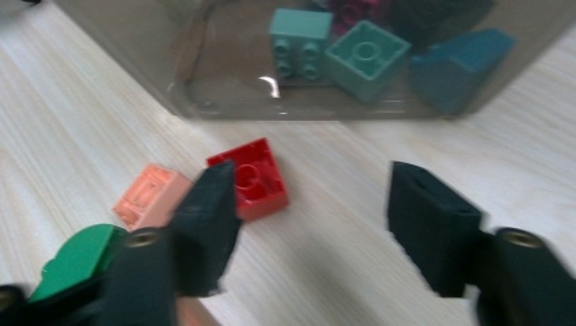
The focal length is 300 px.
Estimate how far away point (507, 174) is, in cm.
15.0
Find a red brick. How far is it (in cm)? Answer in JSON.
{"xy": [252, 178], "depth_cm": 14.4}
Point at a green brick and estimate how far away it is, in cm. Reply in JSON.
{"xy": [72, 261], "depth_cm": 12.3}
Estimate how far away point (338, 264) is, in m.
0.140
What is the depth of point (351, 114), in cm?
17.4
